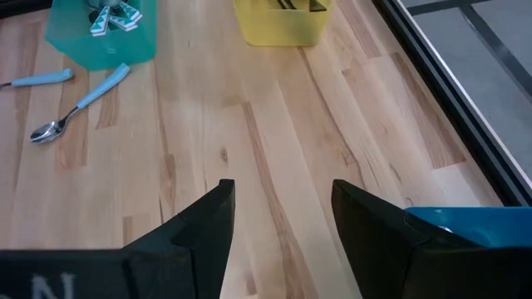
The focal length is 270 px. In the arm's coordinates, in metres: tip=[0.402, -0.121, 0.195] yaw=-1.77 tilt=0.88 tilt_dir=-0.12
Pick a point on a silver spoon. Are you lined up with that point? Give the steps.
Silver spoon: at (46, 133)
Where the gripper would land if lowered straight down: (292, 257)
Error right in the image ≈ -0.311 m
Error up in the image ≈ 0.150 m
Image right, in the arm's axes = (cos(yaw), sin(yaw)) = (cos(-1.77), sin(-1.77)) = (-0.198, -0.980)
Image up, in the arm's axes = (-sin(yaw), cos(yaw)) = (0.980, -0.198)
Move = error right × image right + error up × image up = -0.311 × (-0.198, -0.980) + 0.150 × (0.980, -0.198) = (0.209, 0.275) m
Target = tip + move = (0.402, -0.121) + (0.209, 0.275) = (0.611, 0.154) m
Length of the move = √(0.209² + 0.275²) = 0.345 m
Lined up (within 0.02 m)? 0.345 ≥ 0.02, so no
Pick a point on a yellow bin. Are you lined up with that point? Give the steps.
Yellow bin: at (274, 26)
Where the gripper would land if lowered straight down: (292, 257)
Error right in the image ≈ -0.009 m
Error up in the image ≈ 0.280 m
Image right, in the arm's axes = (cos(yaw), sin(yaw)) = (cos(-1.77), sin(-1.77)) = (-0.198, -0.980)
Image up, in the arm's axes = (-sin(yaw), cos(yaw)) = (0.980, -0.198)
Move = error right × image right + error up × image up = -0.009 × (-0.198, -0.980) + 0.280 × (0.980, -0.198) = (0.276, -0.047) m
Target = tip + move = (0.402, -0.121) + (0.276, -0.047) = (0.678, -0.168) m
Length of the move = √(0.276² + (-0.047)²) = 0.280 m
Lined up (within 0.02 m)? 0.280 ≥ 0.02, so no
